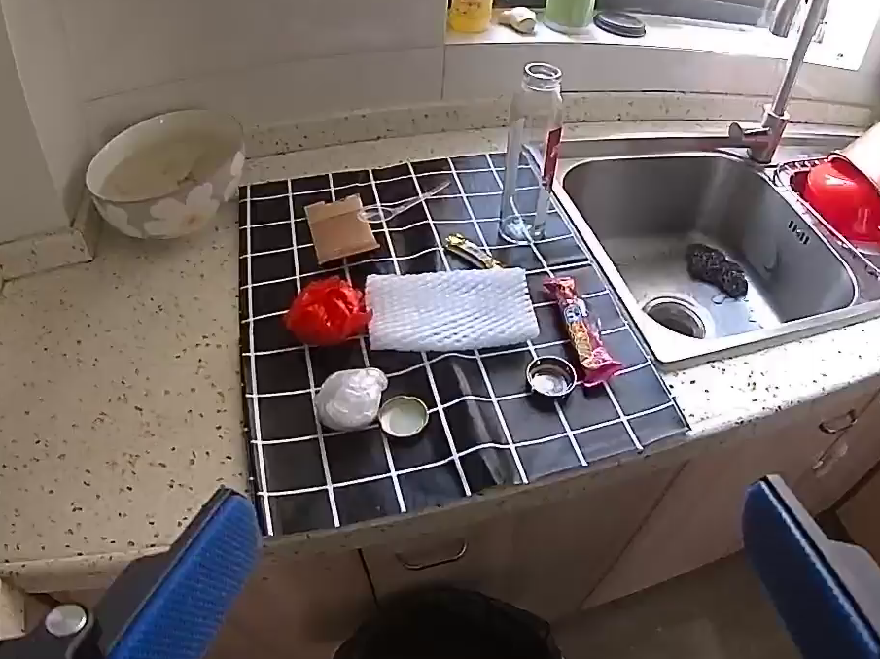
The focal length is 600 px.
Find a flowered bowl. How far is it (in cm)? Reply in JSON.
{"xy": [164, 173], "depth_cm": 62.6}
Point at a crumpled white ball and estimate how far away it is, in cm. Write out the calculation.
Position in the image: (349, 397)
Edge pixels: (348, 370), (354, 430)
Apparent span = √((354 − 348)² + (430 − 370)²) = 60 px
Actual span ≈ 4.9 cm
Distance from the camera = focal length × actual span ÷ apparent span = 600 × 4.9 ÷ 60 = 49.0 cm
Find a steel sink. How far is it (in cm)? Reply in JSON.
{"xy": [642, 220], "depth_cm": 94.3}
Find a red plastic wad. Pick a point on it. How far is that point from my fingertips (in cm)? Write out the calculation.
Where the fingertips would meet: pixel (502, 482), depth ≈ 13.1 cm
Red plastic wad: pixel (328, 309), depth ≈ 50.4 cm
Ahead = object depth − fingertip depth = 50.4 − 13.1 = 37.3 cm
Right of the fingertips ≈ -15.2 cm
Down from the fingertips ≈ -5.0 cm
Distance = √(ahead² + right² + down²) = √(37.3² + (-15.2)² + (-5.0)²) = 40.6 cm
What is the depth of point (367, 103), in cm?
75.1
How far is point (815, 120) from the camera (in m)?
1.014
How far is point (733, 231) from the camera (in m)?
0.939
